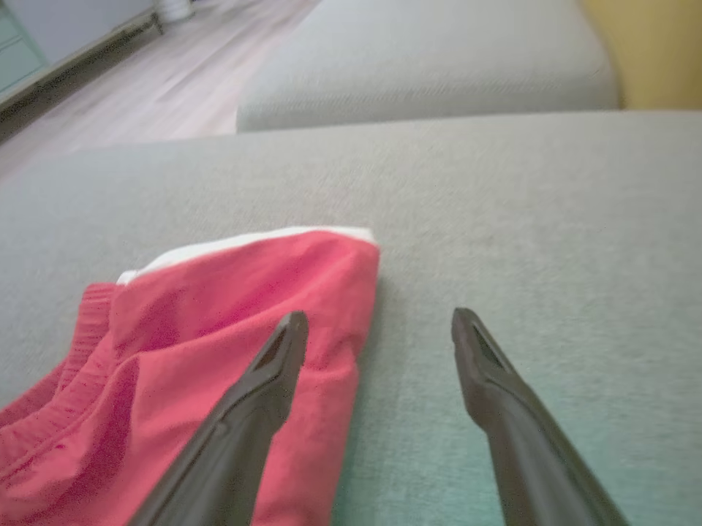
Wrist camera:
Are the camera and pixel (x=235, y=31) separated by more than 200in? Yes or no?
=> no
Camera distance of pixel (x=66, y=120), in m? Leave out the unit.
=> 1.84
